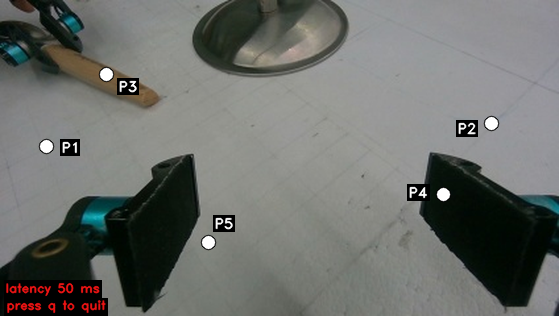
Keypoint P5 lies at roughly 15.2cm from the camera.
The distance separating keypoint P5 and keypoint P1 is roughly 14.8cm.
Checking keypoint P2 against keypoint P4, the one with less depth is keypoint P4.
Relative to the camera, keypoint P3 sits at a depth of 22.7cm.
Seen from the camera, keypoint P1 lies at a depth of 20.3cm.
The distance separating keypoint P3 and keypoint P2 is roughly 28.3cm.
